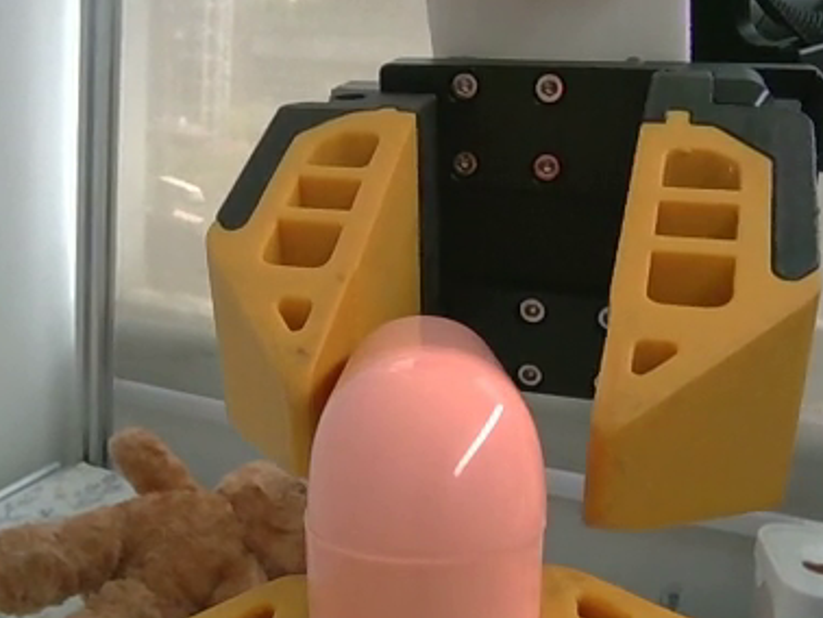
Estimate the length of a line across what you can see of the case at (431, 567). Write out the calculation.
Actual size ~ 2.0 cm
Edges: (308, 567), (541, 567)
Apparent size = 541 - 308 = 233 px
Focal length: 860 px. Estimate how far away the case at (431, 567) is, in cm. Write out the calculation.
Depth = focal length * actual size / apparent size = 860 * 2.0 / 233 = 7.4 cm
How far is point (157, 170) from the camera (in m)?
0.94
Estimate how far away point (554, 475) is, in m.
0.88
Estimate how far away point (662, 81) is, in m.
0.14
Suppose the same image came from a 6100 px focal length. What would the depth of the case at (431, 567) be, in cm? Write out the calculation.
Depth = focal length * actual size / apparent size = 6100 * 2.0 / 233 = 52.4 cm
